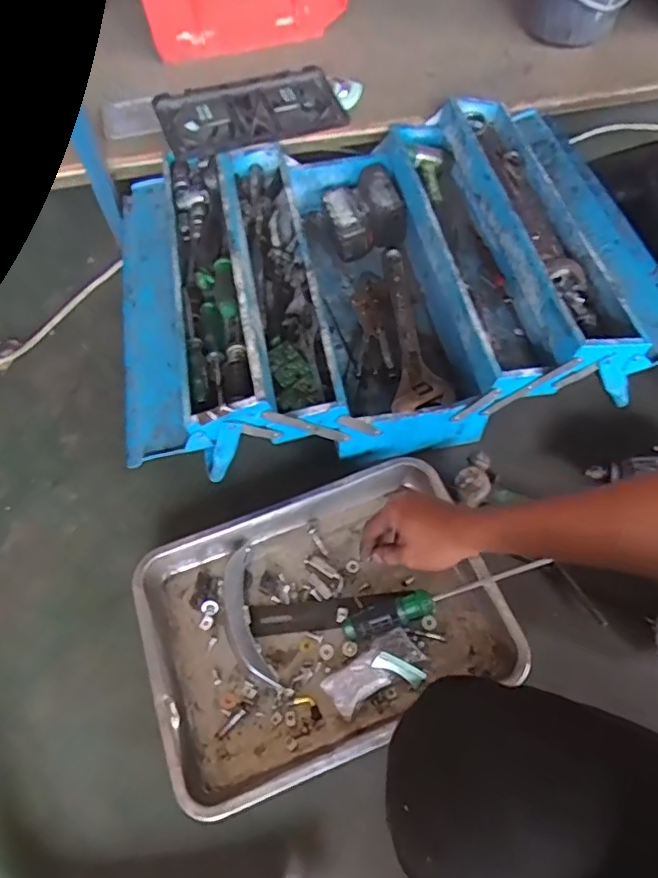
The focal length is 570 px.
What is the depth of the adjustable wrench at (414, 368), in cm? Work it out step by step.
Opposite edges: (396, 249), (406, 413)
Real size across the view ≈ 25.7 cm
Size in pixels = sqrt((406 - 396)^2 + (413 - 249)^2) = 164 px
Depth = focal length * real size / size in pixels = 570 * 25.7 / 164 = 89.3 cm
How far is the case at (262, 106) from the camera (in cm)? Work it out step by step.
Opposite edges: (162, 130), (336, 96)
Real size across the view ≈ 27.5 cm
Size in pixels = sqrt((336 - 162)^2 + (130 - 96)^2) = 177 px
Depth = focal length * real size / size in pixels = 570 * 27.5 / 177 = 88.6 cm
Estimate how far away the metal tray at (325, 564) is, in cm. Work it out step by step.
Opposite edges: (155, 716), (487, 564)
Real size across the view ≈ 42.4 cm
Size in pixels = sqrt((487 - 155)^2 + (716 - 564)^2) = 365 px
Depth = focal length * real size / size in pixels = 570 * 42.4 / 365 = 66.2 cm
